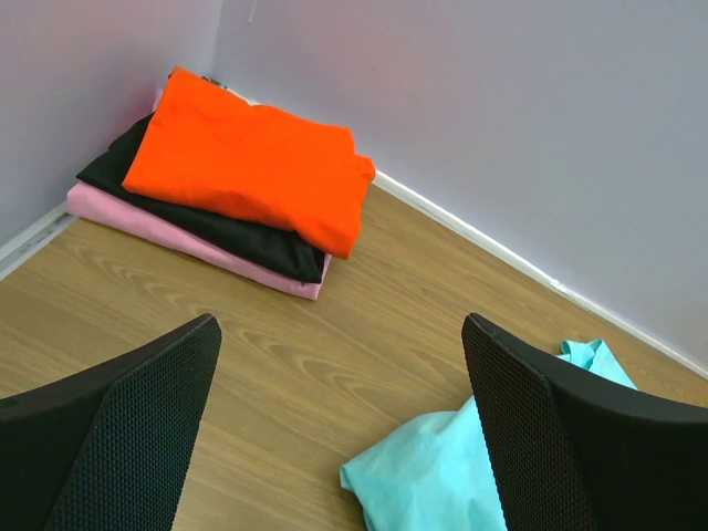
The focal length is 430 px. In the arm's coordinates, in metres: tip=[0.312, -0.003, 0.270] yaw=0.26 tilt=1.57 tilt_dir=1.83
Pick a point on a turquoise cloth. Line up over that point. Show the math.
Turquoise cloth: at (424, 480)
Where the gripper would land: (210, 491)
Gap right in the picture ≈ 0.149 m
Gap up in the picture ≈ 0.008 m
Picture right, in the arm's axes = (cos(yaw), sin(yaw)) = (cos(0.26), sin(0.26)) = (0.966, 0.257)
Picture up, in the arm's axes = (-sin(yaw), cos(yaw)) = (-0.257, 0.966)
Move = gap right × picture right + gap up × picture up = 0.149 × (0.966, 0.257) + 0.008 × (-0.257, 0.966) = (0.142, 0.046) m
New position = tip + move = (0.312, -0.003) + (0.142, 0.046) = (0.454, 0.043) m
Distance to move = √(0.142² + 0.046²) = 0.149 m
Lined up before moving (within 0.02 m)? 0.149 ≥ 0.02, so no
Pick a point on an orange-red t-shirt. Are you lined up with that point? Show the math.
Orange-red t-shirt: at (225, 155)
Where the gripper would land: (210, 491)
Gap right in the picture ≈ -0.060 m (as if seen from straight overhead; perspective puts the point's pixel right of the landing spot)
Gap up in the picture ≈ 0.282 m
Picture right, in the arm's axes = (cos(yaw), sin(yaw)) = (cos(0.26), sin(0.26)) = (0.966, 0.257)
Picture up, in the arm's axes = (-sin(yaw), cos(yaw)) = (-0.257, 0.966)
Move = gap right × picture right + gap up × picture up = -0.060 × (0.966, 0.257) + 0.282 × (-0.257, 0.966) = (-0.130, 0.257) m
New position = tip + move = (0.312, -0.003) + (-0.130, 0.257) = (0.182, 0.254) m
Distance to move = √((-0.130)² + 0.257²) = 0.288 m
Lined up (within 0.02 m)? 0.288 ≥ 0.02, so no
